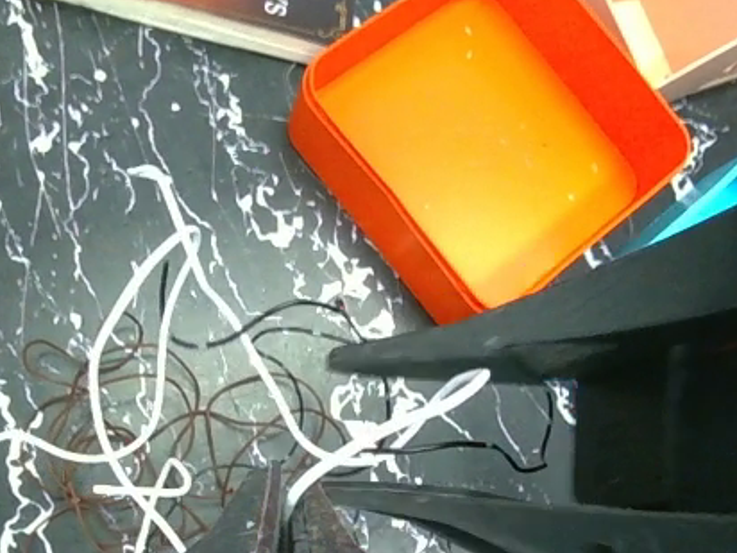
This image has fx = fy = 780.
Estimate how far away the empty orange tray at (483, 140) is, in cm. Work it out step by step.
Real size ≈ 19.7 cm
Edge pixels: (360, 228), (607, 29)
Apparent size = √((607 − 360)² + (228 − 29)²) = 317 px
Depth = focal length × real size / apparent size = 780 × 19.7 / 317 = 48.5 cm
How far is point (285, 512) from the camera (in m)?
0.120
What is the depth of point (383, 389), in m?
0.473
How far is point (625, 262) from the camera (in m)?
0.176
